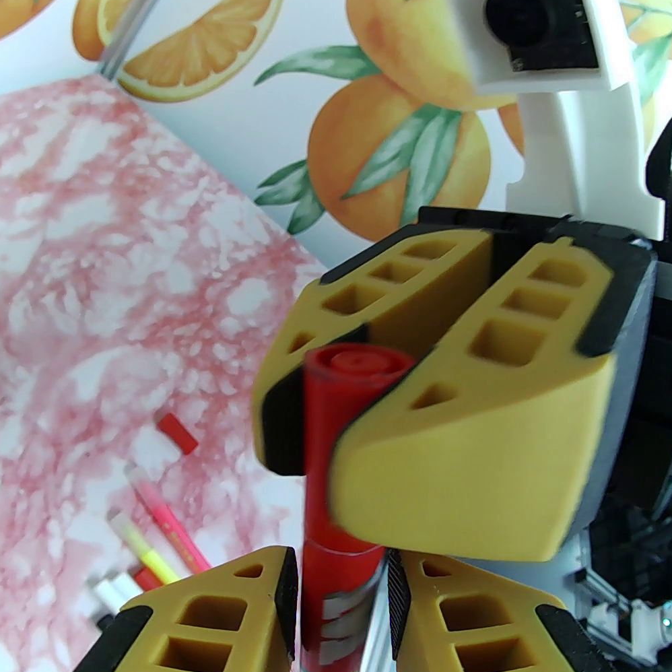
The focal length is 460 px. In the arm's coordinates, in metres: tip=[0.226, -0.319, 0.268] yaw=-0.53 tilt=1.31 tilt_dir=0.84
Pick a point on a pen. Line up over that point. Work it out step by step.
Pen: pixel (339, 600)
Going straight down, the gripper lands at: (317, 548)
Gap right in the image ≈ -0.005 m, after correcting for the viewing angle (in raw pixels, the point is right of the landing spot)
Gap up in the image ≈ -0.015 m
Image right, in the arm's axes = (cos(yaw), sin(yaw)) = (cos(-0.53), sin(-0.53)) = (0.863, -0.506)
Image up, in the arm's axes = (-sin(yaw), cos(yaw)) = (0.506, 0.863)
Move = gap right × image right + gap up × image up = -0.005 × (0.863, -0.506) + (-0.015) × (0.506, 0.863) = (-0.012, -0.010) m
New position = tip + move = (0.226, -0.319) + (-0.012, -0.010) = (0.214, -0.329) m
Length of the move = √((-0.012)² + (-0.010)²) = 0.016 m
Lined up before the move (within 0.02 m)? 0.016 < 0.02, so yes
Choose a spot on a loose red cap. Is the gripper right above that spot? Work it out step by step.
Loose red cap: pixel (177, 433)
Going straight down, the gripper lands at: (317, 548)
Gap right in the image ≈ 0.037 m, after correcting for the viewing angle (in raw pixels, the point is left of the landing spot)
Gap up in the image ≈ 0.169 m
Image right, in the arm's axes = (cos(yaw), sin(yaw)) = (cos(-0.53), sin(-0.53)) = (0.863, -0.506)
Image up, in the arm's axes = (-sin(yaw), cos(yaw)) = (0.506, 0.863)
Move = gap right × image right + gap up × image up = 0.037 × (0.863, -0.506) + 0.169 × (0.506, 0.863) = (0.117, 0.127) m
New position = tip + move = (0.226, -0.319) + (0.117, 0.127) = (0.343, -0.192) m
Length of the move = √(0.117² + 0.127²) = 0.173 m
Lined up (within 0.02 m)? 0.173 ≥ 0.02, so no
